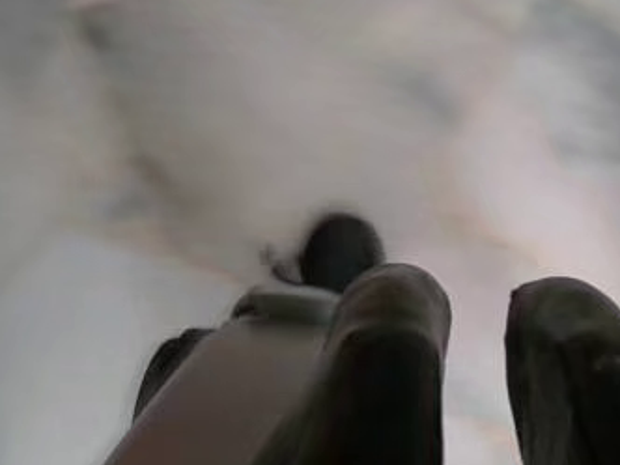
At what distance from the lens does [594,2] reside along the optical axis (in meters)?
0.603

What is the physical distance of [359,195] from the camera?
24.09 inches

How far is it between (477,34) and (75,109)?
32.6cm

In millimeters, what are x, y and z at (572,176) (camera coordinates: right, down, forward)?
(222, -48, 610)

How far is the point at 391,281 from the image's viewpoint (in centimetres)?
8.8

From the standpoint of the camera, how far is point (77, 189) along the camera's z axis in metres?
0.618

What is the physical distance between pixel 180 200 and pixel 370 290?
54.0 centimetres

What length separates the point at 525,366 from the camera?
3.14 inches

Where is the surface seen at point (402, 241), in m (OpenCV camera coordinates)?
(0.076, 0.008, 0.609)

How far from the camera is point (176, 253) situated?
613mm

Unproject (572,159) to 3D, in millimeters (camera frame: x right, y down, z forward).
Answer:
(222, -62, 609)

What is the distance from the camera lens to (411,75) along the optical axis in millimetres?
607

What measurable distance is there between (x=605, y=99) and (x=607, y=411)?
1.981 ft

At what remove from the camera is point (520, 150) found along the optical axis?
60.9 cm

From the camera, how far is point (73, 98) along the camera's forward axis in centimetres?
62.0

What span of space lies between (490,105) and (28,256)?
388 millimetres
